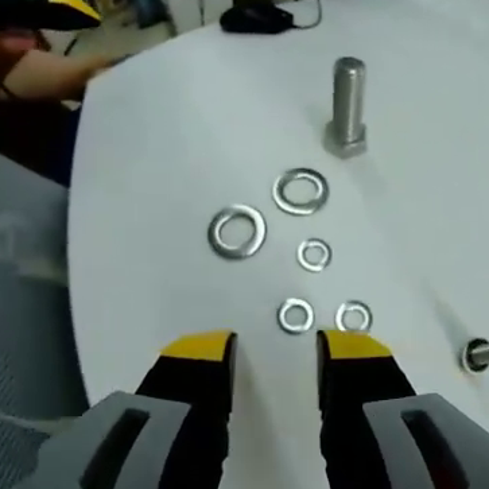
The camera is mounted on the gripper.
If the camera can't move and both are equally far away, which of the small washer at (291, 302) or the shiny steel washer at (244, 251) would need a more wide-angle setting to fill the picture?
the shiny steel washer
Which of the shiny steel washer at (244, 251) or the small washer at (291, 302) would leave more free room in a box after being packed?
the small washer
